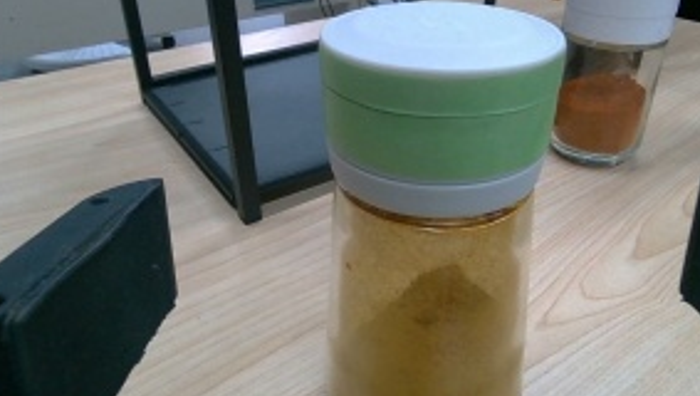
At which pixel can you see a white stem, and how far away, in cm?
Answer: White stem not found.
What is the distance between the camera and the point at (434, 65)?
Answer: 11.5 cm.
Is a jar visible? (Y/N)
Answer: Y.
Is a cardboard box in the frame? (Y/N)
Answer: N.
